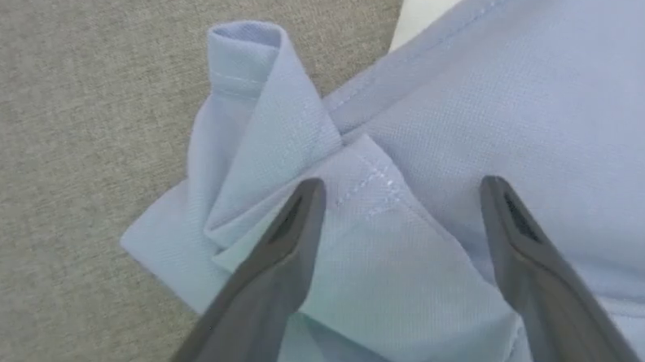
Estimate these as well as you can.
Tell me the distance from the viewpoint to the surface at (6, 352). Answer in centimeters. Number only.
15.1

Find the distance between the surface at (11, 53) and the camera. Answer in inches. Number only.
6.0

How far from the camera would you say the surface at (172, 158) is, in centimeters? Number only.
14.5

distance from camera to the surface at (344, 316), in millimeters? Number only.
123

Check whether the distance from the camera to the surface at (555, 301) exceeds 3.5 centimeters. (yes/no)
yes

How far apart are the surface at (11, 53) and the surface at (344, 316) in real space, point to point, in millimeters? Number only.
145

